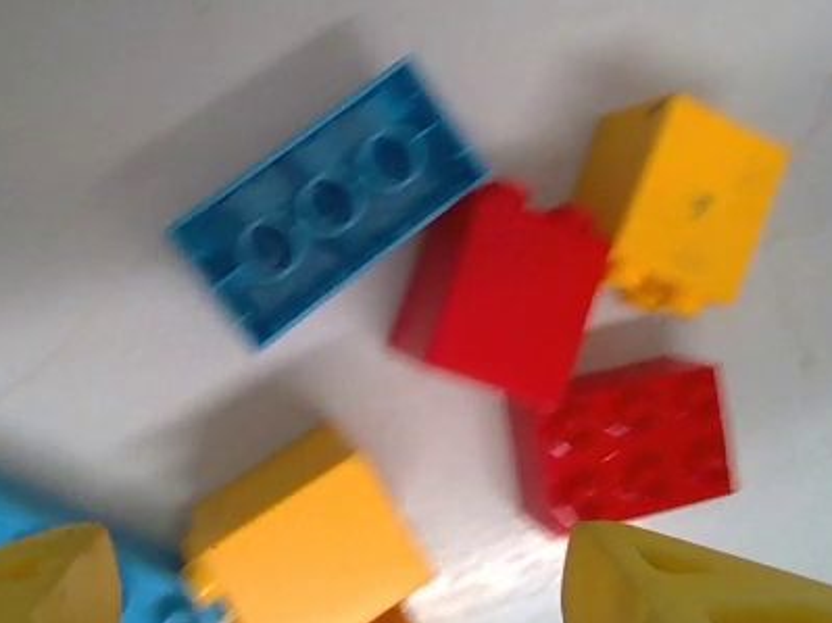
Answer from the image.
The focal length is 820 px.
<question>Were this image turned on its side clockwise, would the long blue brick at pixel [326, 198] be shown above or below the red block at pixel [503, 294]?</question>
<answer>above</answer>
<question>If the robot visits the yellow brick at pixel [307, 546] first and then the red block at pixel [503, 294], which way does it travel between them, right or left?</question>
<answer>right</answer>
